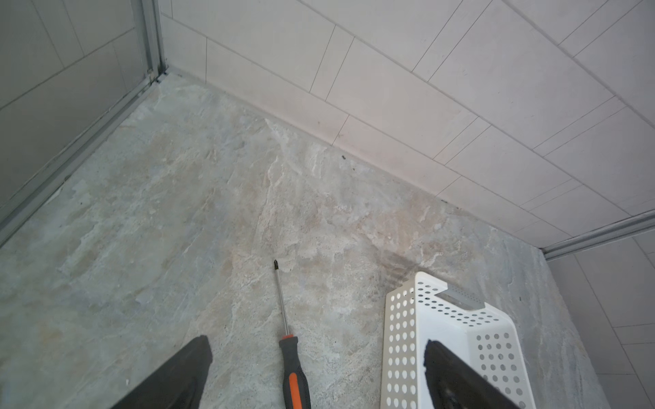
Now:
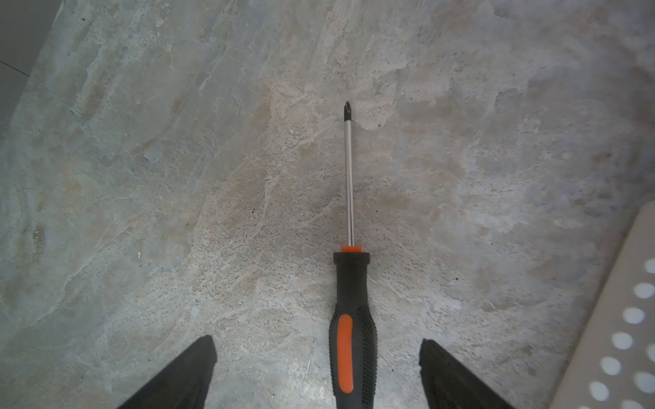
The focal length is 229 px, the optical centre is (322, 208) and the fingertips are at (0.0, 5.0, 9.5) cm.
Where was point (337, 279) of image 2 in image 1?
[282, 356]
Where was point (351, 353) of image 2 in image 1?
[299, 395]
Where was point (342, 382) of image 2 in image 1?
out of view
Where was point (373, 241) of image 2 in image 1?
[296, 331]
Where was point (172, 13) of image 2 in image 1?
[162, 207]
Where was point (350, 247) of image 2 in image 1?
[287, 335]
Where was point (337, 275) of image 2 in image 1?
[281, 355]
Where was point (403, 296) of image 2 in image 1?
[314, 358]
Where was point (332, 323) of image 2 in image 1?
[284, 383]
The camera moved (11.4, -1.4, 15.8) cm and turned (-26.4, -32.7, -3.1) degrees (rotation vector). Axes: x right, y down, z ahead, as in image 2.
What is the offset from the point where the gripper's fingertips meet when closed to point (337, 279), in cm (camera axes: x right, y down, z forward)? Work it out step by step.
In image 1: (282, 356)
Lens distortion: small
Without the rotation = (282, 356) rotated by (26.4, 32.7, 3.1) degrees = (411, 238)
Disparity in x = 411 - 337 = 74 px
Pixels from centre = 411 - 322 = 89 px
Depth = (focal length * move right - pixels from centre * move ahead) / disparity = (229 * 11.4 - 89 * 15.8) / 74 = (2610.6 - 1406.2) / 74 = 1204.4 / 74 = 16.3 cm
Right of the camera ~ 1.0 cm
Down from the camera ~ 4.7 cm
From the fingertips = (right, down, depth) - fingertips = (1.0, 4.7, 16.3) - (0.0, 5.0, 9.5) = (1.0, -0.3, 6.8) cm
Is that point where the fingertips would close? no
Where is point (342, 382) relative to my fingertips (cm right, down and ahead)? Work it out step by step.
In image 1: out of view, so can't triangulate
Estimated depth ~ 13.6 cm
Right of the camera ~ 1.2 cm
Down from the camera ~ 9.7 cm
From the fingertips = (right, down, depth) - fingertips = (1.2, 9.7, 13.6) - (0.0, 5.0, 9.5) = (1.2, 4.7, 4.1) cm
Is that point where the fingertips would close? no
